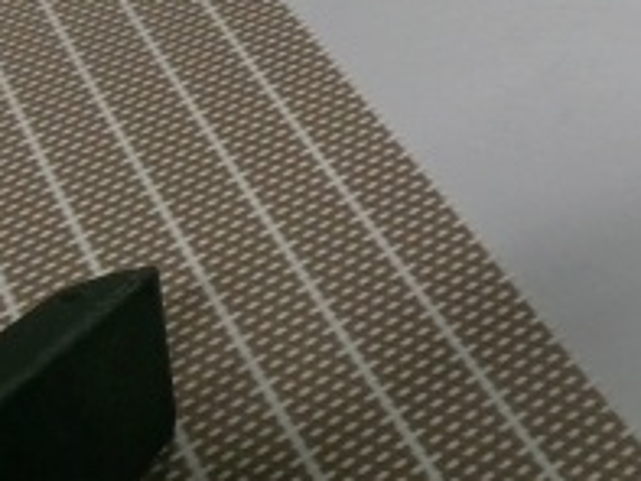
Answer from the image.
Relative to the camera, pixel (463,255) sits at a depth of 10.7 cm.
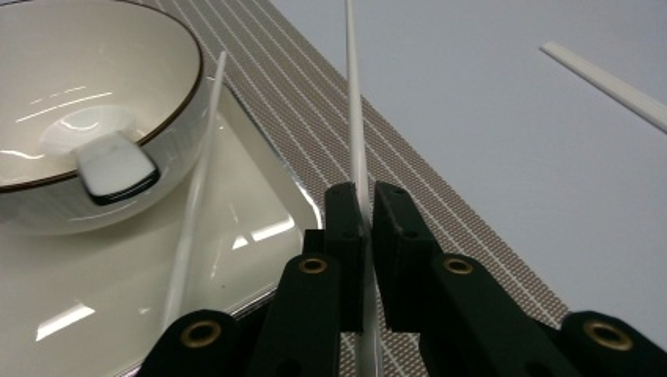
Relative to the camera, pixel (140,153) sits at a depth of 9.6 cm.
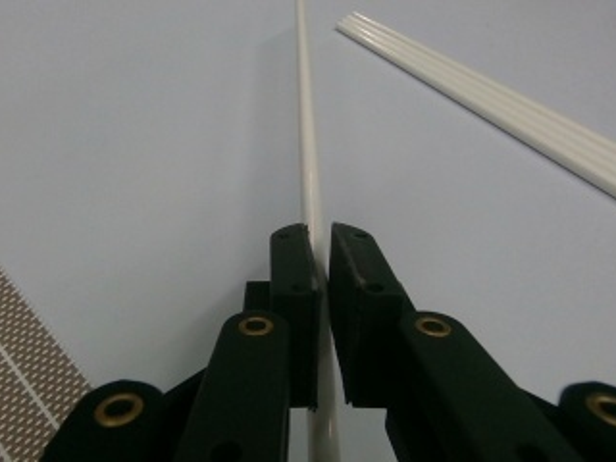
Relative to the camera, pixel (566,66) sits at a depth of 22.6 cm.
